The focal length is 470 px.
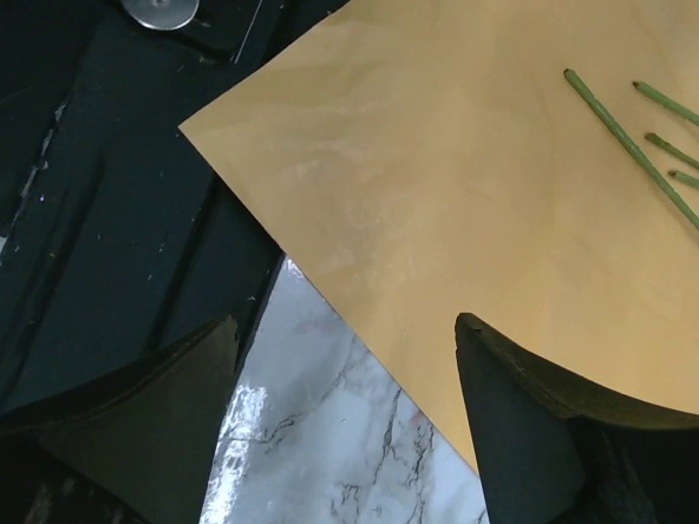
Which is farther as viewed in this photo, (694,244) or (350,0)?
(694,244)

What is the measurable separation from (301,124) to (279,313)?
0.280ft

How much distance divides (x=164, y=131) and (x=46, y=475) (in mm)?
159

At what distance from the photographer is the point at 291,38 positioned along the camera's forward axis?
21.2cm

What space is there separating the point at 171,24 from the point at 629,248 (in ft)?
0.88

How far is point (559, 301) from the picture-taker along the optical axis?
25.5 cm

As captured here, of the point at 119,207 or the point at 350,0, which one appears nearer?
the point at 119,207

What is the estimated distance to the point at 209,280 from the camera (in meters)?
0.20

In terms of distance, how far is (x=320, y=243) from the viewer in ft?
0.70

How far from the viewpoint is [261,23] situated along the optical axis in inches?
8.07

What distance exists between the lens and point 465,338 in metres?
0.13

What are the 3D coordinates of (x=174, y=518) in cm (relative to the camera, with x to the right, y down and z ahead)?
(-3.8, 5.5, 9.9)

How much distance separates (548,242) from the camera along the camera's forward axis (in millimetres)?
252

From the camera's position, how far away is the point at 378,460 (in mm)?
224

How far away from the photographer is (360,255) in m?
0.22

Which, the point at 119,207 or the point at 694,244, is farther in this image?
the point at 694,244

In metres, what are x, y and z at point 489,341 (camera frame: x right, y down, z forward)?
(0.035, 0.020, 0.113)

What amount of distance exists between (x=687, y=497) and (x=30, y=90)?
220 millimetres

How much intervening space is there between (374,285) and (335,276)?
0.02m

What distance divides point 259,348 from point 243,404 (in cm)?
2.5

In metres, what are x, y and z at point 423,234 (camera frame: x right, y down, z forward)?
(0.037, -0.014, 0.229)

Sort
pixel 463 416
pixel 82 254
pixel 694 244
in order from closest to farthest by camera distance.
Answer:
pixel 82 254 → pixel 463 416 → pixel 694 244

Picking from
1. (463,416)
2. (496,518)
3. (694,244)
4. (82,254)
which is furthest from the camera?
(694,244)
